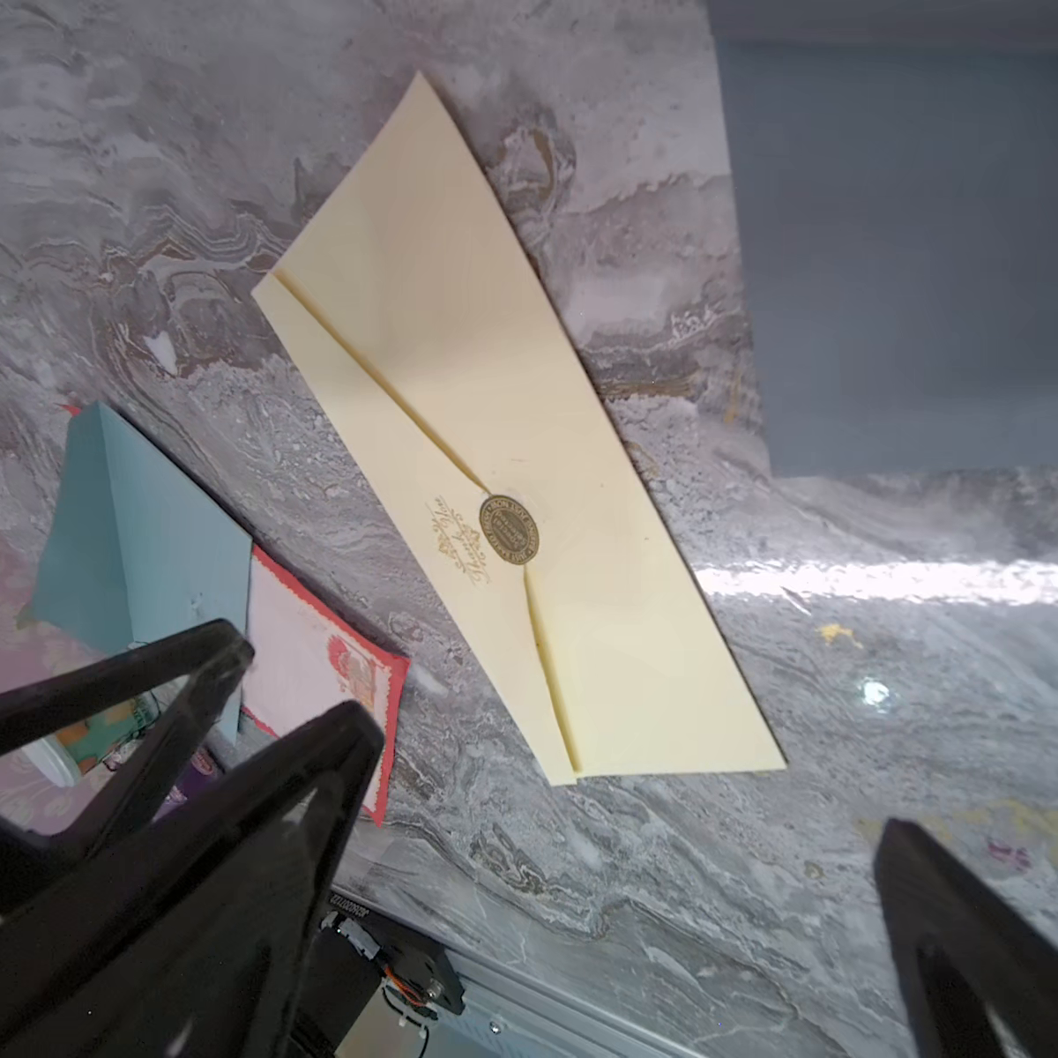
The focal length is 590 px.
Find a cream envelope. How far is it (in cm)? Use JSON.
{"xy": [406, 306], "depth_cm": 19.1}
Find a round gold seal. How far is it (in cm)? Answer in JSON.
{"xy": [511, 531], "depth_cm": 21.2}
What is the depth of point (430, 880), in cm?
38.8
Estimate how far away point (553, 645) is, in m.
0.228
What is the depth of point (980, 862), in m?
0.181
